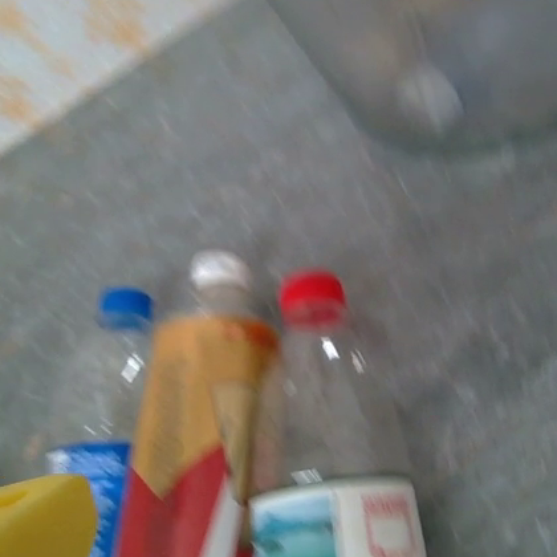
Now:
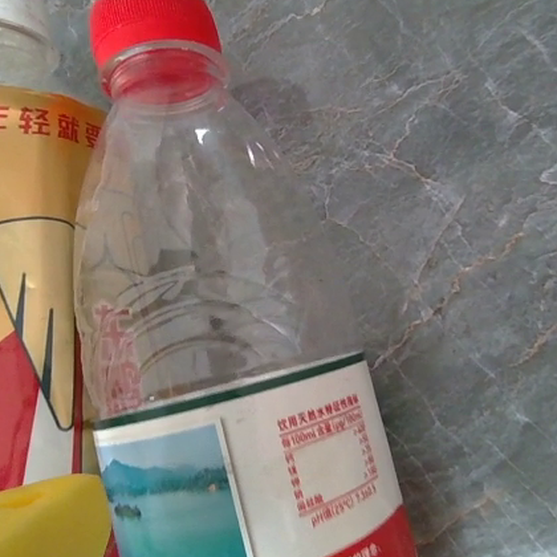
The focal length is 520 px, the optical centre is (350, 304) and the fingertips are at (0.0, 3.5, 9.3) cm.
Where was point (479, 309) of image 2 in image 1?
[486, 464]
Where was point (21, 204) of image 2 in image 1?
[235, 377]
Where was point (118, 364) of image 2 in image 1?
[278, 464]
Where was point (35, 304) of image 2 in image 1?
[233, 430]
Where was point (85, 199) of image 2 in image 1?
[269, 377]
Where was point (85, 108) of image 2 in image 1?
[268, 329]
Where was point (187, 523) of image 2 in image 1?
[308, 549]
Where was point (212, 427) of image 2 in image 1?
[327, 498]
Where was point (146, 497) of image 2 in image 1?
[284, 535]
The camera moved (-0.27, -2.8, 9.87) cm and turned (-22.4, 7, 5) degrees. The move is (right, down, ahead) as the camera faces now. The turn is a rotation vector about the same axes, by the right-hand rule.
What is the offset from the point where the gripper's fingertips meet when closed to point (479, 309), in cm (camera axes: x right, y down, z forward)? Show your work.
Match in image 1: (486, 464)
Lens distortion: small
Corrected for the turn = (486, 464) rotated by (22.4, -7, -5) degrees = (420, 246)
Shift in y = 246 - 309 = -63 px
Pixels from centre = 246 - 304 = -58 px
Depth = (focal length * move down - pixels from centre * move ahead) / shift = (520 * (-2.8) - (-58) * 9.87) / (-63) = (-1456 - (-572.46)) / (-63) = -883.54 / (-63) = 14.0 cm
Right of the camera = (x - centre x) * depth / focal length = (479 - 350) * 14.0 / 520 = 3.5 cm
Down from the camera = (y - centre y) * depth / focal length = (309 - 304) * 14.0 / 520 = 0.1 cm
Offset = (right, down, depth) - fingertips = (3.5, 0.1, 14.0) - (0.0, 3.5, 9.3) = (3.5, -3.4, 4.7) cm
Between the fingers? no
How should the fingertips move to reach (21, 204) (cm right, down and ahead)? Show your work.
Match in image 1: (235, 377)
Lens distortion: small
Corrected for the turn = (235, 377) rotated by (22.4, -7, -5) degrees = (161, 183)
Shift in x = 161 - 21 = 140 px
Pixels from centre = 161 - 350 = -189 px
Depth = (focal length * move right - pixels from centre * move ahead) / shift = (520 * (-0.27) - (-189) * 9.87) / 140 = (-140.4 - (-1865.43)) / 140 = 1725.03 / 140 = 12.3 cm
Right of the camera = (x - centre x) * depth / focal length = (21 - 350) * 12.3 / 520 = -7.8 cm
Down from the camera = (y - centre y) * depth / focal length = (204 - 304) * 12.3 / 520 = -2.4 cm
Offset = (right, down, depth) - fingertips = (-7.8, -2.4, 12.3) - (0.0, 3.5, 9.3) = (-7.8, -5.9, 3.0) cm
Between the fingers? no
